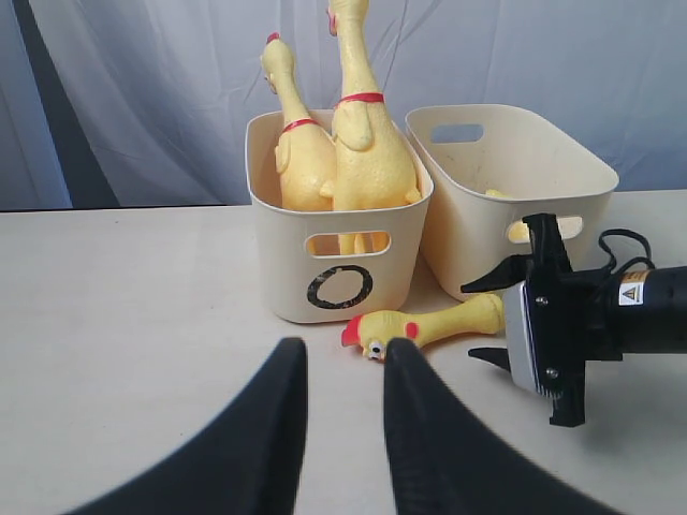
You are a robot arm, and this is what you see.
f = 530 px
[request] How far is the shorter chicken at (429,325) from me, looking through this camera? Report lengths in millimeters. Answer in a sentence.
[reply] The shorter chicken at (429,325) has a depth from the camera of 513 mm.
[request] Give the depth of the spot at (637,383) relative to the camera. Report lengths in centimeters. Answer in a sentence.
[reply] Measured from the camera, the spot at (637,383) is 49.9 cm away.
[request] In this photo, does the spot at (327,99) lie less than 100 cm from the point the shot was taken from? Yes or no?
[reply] yes
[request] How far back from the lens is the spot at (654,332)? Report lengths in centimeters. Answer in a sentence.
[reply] Looking through the camera, the spot at (654,332) is about 32.7 cm away.
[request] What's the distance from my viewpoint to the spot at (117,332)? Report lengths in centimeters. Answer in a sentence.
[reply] Seen from the camera, the spot at (117,332) lies at a depth of 52.9 cm.
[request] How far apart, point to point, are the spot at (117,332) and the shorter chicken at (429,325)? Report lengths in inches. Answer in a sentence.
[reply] Measured in 3D, the distance from the spot at (117,332) to the shorter chicken at (429,325) is 12.2 in.
